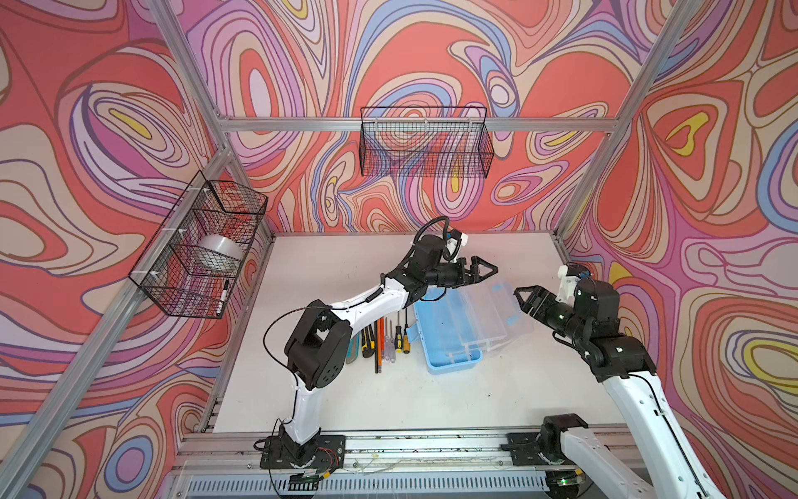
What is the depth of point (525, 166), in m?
1.050
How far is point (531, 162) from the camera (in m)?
1.061
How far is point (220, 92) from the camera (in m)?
0.861
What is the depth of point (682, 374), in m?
0.730
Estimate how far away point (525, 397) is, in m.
0.836
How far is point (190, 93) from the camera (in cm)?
82.3
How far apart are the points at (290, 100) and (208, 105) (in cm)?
22.5
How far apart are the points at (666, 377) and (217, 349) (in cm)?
124.4
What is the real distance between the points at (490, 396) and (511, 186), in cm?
73.2
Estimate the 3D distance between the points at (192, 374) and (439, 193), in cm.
96.0
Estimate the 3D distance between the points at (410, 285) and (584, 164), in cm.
83.1
